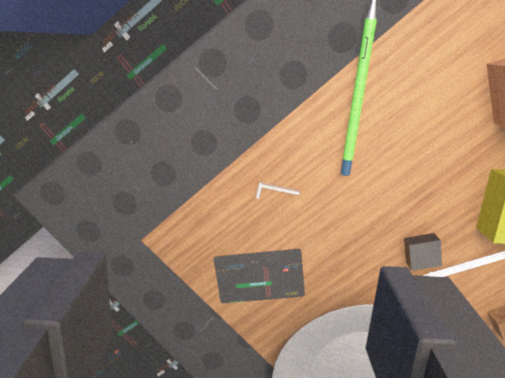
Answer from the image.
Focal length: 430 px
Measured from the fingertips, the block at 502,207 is 13.3 inches away.
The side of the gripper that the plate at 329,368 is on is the right.
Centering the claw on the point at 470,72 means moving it 7.1 inches to the right and 1.1 inches up.
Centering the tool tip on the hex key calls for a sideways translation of 0.8 inches to the right.
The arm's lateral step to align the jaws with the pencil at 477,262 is 8.5 inches to the right.
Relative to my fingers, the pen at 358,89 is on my right.
